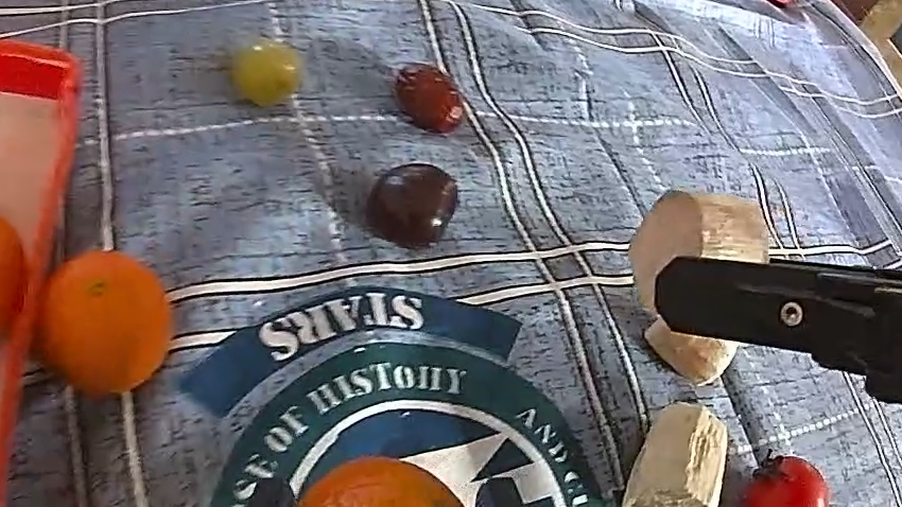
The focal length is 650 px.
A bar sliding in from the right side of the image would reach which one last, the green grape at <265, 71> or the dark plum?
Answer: the green grape
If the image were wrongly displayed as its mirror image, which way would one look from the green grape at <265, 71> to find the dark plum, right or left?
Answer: left
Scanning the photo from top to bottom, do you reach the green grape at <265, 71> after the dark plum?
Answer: no
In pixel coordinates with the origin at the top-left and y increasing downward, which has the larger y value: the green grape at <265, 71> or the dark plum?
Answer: the dark plum
